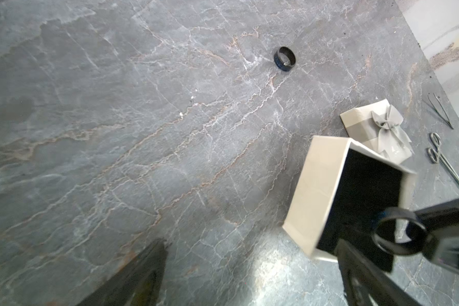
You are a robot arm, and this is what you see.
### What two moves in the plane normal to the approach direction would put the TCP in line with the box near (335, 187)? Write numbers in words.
Right forty-nine millimetres, up twenty-six millimetres.

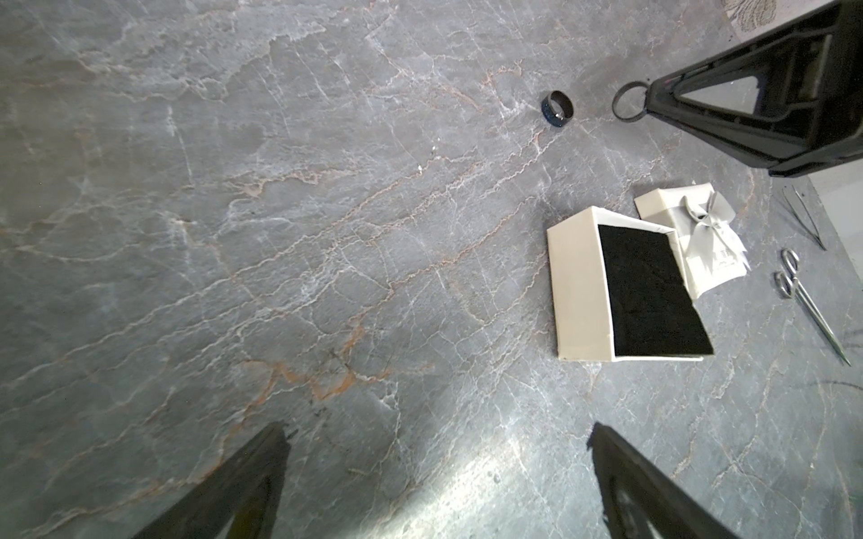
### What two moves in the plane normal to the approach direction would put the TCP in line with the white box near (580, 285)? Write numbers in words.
Right seventy-three millimetres, up ten millimetres.

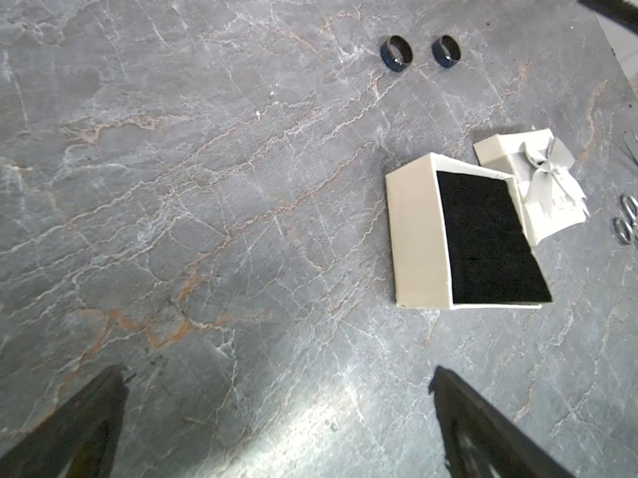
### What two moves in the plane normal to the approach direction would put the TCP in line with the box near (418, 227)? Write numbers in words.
Right seventy-two millimetres, up nine millimetres.

